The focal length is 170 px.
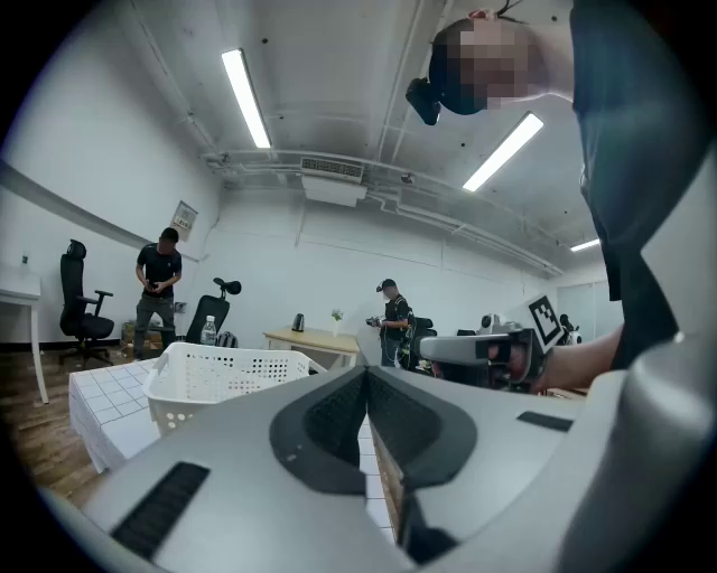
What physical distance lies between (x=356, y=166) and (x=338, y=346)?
2320 mm

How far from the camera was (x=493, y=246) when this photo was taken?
3047 mm

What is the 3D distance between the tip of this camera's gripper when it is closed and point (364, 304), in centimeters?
258.0

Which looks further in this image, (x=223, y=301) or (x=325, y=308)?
(x=325, y=308)

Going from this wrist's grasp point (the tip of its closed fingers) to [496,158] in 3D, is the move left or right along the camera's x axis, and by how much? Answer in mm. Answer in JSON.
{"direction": "right", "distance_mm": 1456}

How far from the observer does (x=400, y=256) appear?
284.9cm

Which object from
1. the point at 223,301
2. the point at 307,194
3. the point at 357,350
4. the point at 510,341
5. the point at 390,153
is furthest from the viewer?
the point at 307,194

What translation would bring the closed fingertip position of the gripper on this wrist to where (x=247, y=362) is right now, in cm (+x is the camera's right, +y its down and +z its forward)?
(-31.6, 15.4, 27.6)

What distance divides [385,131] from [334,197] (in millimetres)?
1270

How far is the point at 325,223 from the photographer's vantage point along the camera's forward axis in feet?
9.125

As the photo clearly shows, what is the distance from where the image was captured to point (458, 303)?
2850 millimetres

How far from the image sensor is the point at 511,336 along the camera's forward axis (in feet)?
0.470

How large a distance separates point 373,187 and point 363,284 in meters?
1.644

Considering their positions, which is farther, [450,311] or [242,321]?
[450,311]

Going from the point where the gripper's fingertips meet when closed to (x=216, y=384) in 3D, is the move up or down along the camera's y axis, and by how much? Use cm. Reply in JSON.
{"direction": "down", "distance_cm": 20.2}

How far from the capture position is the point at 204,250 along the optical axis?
244.1 cm

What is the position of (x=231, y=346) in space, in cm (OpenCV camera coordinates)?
(-198.2, 92.8, 214.4)

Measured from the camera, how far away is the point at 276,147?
6.981ft

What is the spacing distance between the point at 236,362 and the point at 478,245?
4.060m

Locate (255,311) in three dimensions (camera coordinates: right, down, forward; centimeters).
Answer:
(-168.5, 41.4, 245.7)

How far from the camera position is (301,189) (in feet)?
9.024

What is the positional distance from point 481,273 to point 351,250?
2.632m

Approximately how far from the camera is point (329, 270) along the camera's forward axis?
2688 mm

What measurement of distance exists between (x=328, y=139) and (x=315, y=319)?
110.08 inches

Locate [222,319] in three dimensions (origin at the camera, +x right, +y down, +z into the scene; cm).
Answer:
(-112.8, 27.4, 114.3)

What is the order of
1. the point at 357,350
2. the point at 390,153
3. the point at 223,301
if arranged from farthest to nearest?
1. the point at 390,153
2. the point at 357,350
3. the point at 223,301

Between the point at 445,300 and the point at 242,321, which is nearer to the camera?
the point at 242,321
